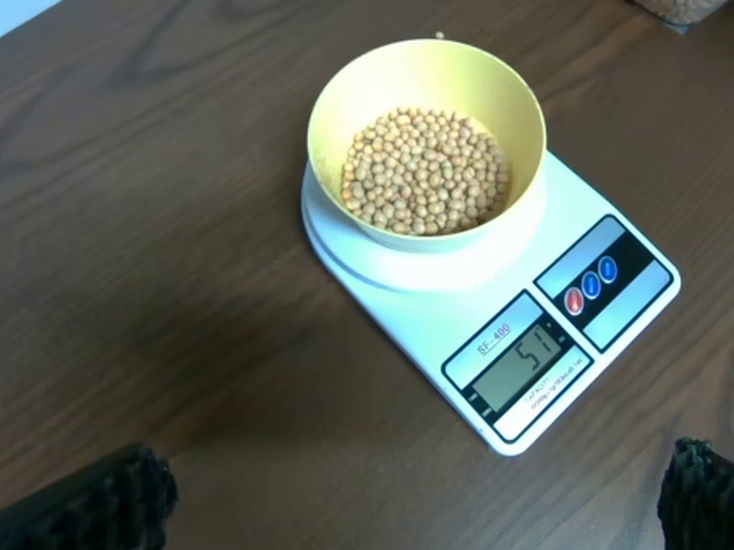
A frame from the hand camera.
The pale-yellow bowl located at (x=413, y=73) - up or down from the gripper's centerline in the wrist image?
Up.
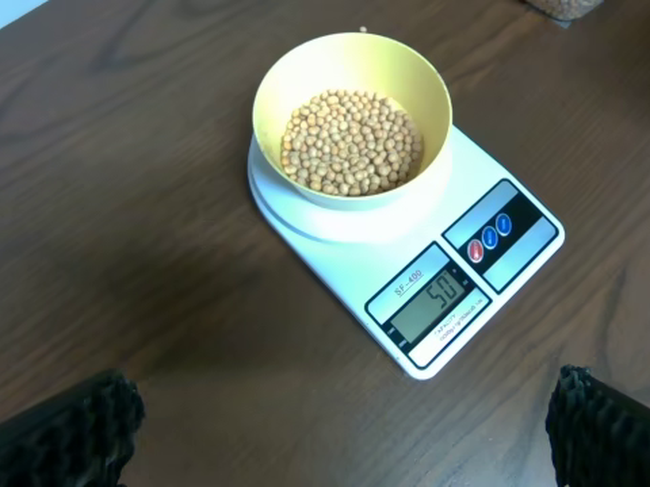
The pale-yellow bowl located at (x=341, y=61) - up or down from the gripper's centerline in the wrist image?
Up.
